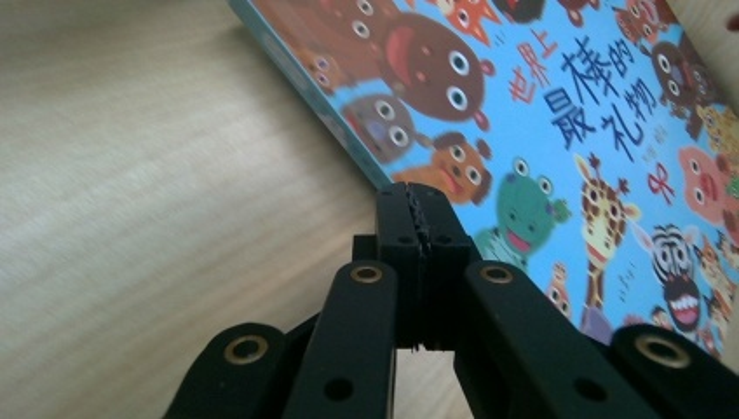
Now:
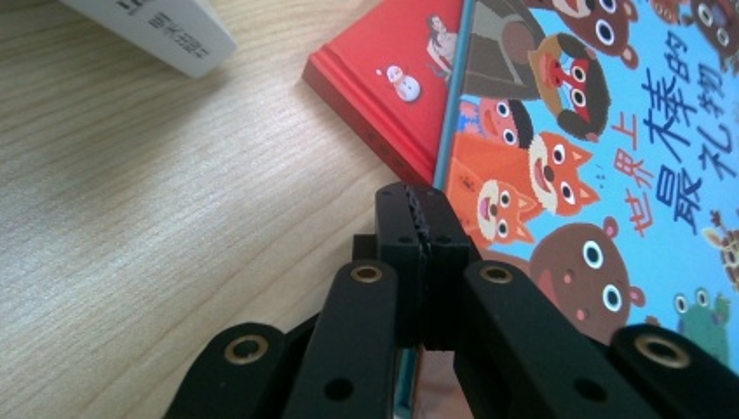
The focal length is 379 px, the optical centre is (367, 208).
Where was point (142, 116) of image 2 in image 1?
out of view
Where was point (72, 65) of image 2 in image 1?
out of view
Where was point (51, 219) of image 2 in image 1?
[54, 43]
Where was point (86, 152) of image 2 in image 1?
[94, 0]
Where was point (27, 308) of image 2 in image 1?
[20, 107]
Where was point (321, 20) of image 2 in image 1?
out of view
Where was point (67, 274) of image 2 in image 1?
[60, 91]
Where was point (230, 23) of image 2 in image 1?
out of view
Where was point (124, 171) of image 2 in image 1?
[125, 25]
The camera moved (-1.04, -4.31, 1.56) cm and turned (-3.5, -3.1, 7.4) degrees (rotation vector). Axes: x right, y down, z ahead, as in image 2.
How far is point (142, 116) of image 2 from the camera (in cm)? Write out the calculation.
Match in image 1: out of view, so can't triangulate
Depth ≈ 10.2 cm
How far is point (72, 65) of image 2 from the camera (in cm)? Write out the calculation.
Match in image 1: out of view, so can't triangulate
Depth ≈ 9.8 cm
